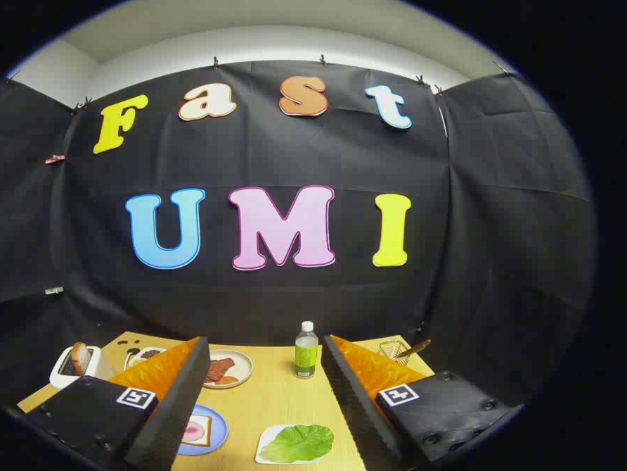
**depth of the bottle at (306, 350)
I need it in cm. Return JSON.**
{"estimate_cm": 52.3}

**Which of these is closer to the viewer: the point at (427, 329) or the point at (209, 265)? Return JSON.**
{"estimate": "point at (209, 265)"}

**Distance of the point at (372, 308) from the lens? I need it in cm. Return JSON.**
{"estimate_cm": 87.1}

**Looking at this photo, would you say the point at (416, 139) is nearer to the camera than the point at (165, 213)? Return JSON.**
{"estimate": false}

**Estimate how far from the lens the point at (354, 107) is. I need it in cm. Return JSON.**
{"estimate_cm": 83.6}

**What depth does the camera see the point at (190, 99) at? I need it in cm. Return JSON.**
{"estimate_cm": 70.3}

